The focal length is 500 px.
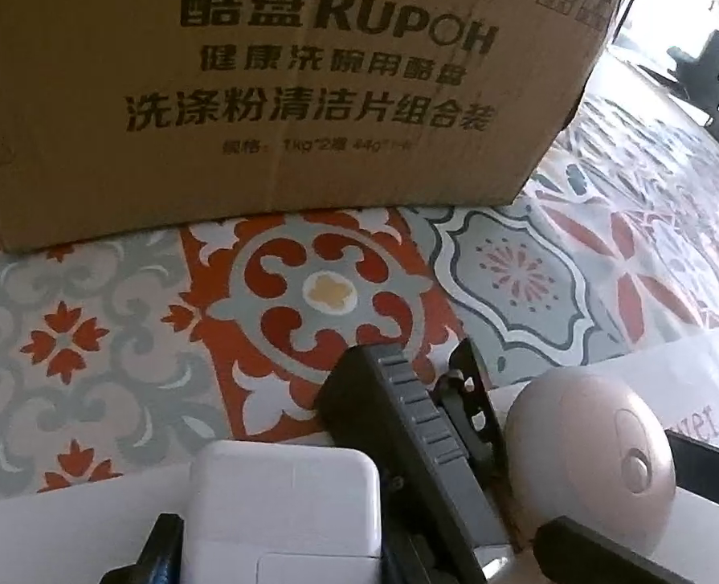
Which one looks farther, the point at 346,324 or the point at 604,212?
the point at 604,212

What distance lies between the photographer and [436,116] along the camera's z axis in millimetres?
177

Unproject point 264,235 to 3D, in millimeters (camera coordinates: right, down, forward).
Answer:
(-35, -22, 186)

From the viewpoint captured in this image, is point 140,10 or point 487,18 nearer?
point 140,10

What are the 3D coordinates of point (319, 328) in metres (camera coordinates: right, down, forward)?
(-0.013, 0.012, 0.164)

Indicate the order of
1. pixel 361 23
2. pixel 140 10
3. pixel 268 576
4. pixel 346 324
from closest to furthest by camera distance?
1. pixel 268 576
2. pixel 140 10
3. pixel 361 23
4. pixel 346 324

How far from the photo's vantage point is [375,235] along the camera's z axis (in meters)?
0.20

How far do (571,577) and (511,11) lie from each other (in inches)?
6.76

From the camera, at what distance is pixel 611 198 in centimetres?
30.6

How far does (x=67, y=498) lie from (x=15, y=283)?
0.08 meters

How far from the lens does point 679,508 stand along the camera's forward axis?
16.1 centimetres

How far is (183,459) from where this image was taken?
4.83 inches

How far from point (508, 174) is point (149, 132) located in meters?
0.15

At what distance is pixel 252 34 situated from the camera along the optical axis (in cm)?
12.5

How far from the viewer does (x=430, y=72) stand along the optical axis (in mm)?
159

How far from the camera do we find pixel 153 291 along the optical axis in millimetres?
156

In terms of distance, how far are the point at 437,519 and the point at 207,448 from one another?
5.6 cm

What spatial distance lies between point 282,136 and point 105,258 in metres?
0.07

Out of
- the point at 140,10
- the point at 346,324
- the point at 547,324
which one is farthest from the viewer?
the point at 547,324

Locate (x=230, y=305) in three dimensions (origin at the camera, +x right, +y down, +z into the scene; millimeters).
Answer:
(-43, 4, 161)

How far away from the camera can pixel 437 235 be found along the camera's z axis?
0.702 feet

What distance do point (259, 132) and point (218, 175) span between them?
22mm

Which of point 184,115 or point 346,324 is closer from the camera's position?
point 184,115
